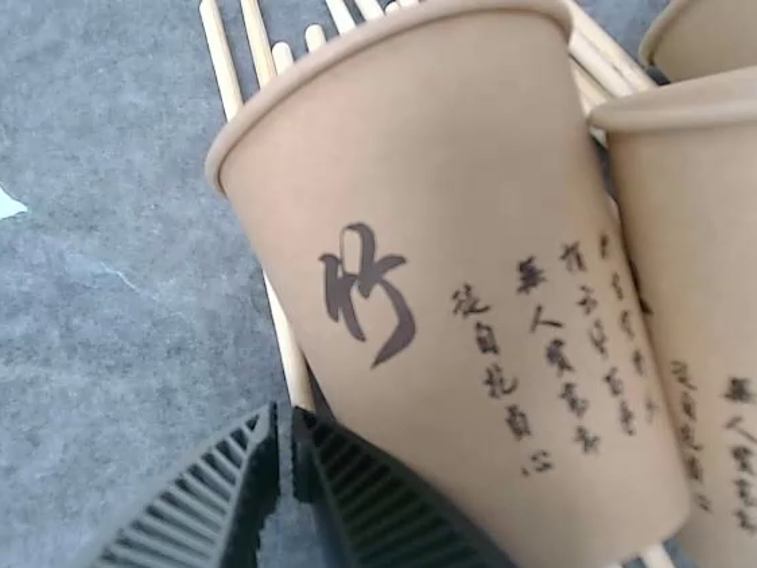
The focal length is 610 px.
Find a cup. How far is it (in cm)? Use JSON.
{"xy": [411, 181], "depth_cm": 9.0}
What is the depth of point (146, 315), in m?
0.159
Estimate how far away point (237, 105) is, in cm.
17.0
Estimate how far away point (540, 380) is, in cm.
9.0
